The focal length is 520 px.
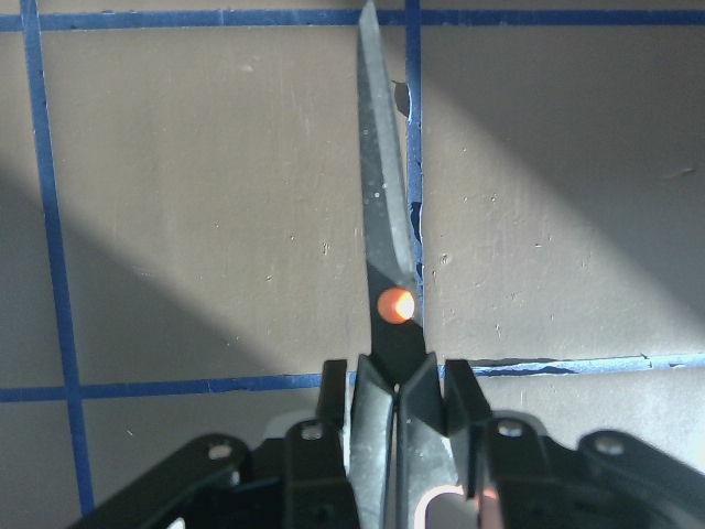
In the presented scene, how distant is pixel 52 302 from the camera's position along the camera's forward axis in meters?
0.340

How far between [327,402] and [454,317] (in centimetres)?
24.1

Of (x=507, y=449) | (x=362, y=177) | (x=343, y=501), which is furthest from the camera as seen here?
(x=362, y=177)

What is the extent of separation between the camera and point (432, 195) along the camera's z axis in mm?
345

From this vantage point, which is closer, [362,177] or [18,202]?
[362,177]

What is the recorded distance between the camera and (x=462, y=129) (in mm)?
340

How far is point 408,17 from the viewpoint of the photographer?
1.075ft

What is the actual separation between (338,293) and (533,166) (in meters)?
0.157

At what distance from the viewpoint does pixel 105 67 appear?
1.052 ft

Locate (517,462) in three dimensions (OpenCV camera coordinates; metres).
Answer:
(0.030, 0.038, 0.098)

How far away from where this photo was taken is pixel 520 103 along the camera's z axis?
340mm

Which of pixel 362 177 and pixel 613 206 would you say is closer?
pixel 362 177

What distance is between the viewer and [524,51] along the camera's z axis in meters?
0.335

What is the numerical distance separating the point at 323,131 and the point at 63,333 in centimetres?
21.9

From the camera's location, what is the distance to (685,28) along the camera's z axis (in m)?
0.340

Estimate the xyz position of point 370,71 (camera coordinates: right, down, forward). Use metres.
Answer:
(0.003, -0.054, 0.145)

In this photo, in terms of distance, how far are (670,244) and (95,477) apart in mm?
435

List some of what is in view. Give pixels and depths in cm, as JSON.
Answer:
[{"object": "scissors", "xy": [380, 208], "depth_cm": 14.0}]
